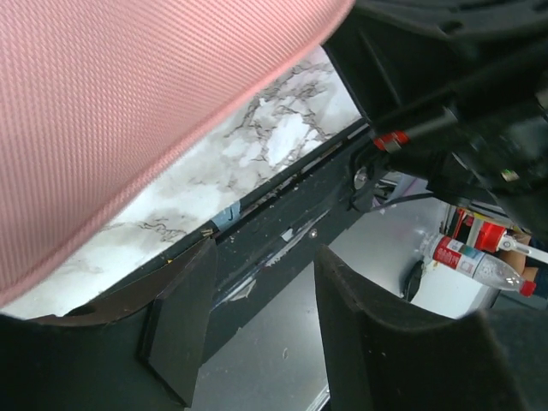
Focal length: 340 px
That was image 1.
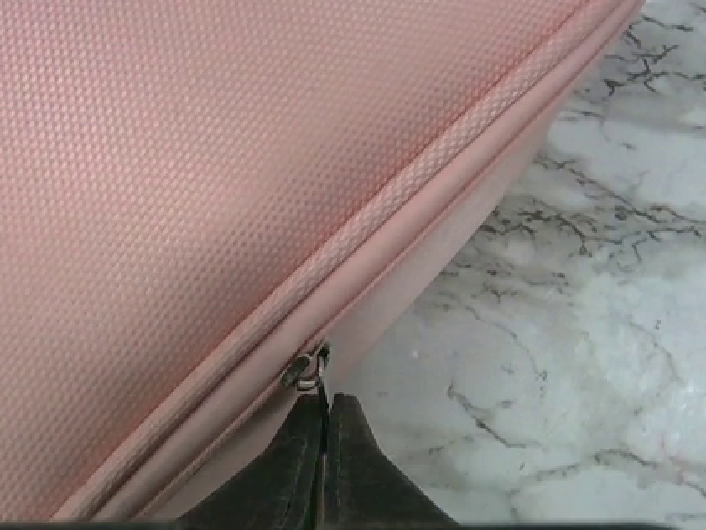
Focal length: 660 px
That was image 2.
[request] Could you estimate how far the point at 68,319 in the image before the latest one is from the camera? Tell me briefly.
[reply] Close to 2.5 inches.
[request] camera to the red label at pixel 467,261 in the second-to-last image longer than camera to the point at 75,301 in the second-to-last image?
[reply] Yes.
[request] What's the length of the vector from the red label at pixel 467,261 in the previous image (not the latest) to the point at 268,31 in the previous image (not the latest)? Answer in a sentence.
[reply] I get 29.8 inches.
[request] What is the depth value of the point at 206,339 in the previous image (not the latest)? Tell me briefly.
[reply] About 13.1 inches.
